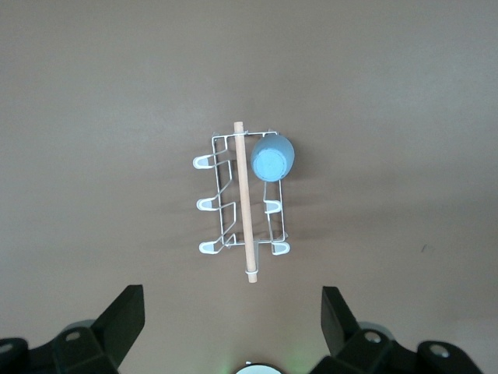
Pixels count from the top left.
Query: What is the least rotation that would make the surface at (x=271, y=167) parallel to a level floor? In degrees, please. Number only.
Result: 9
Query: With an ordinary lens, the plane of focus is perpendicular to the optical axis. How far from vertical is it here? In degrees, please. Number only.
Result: 81
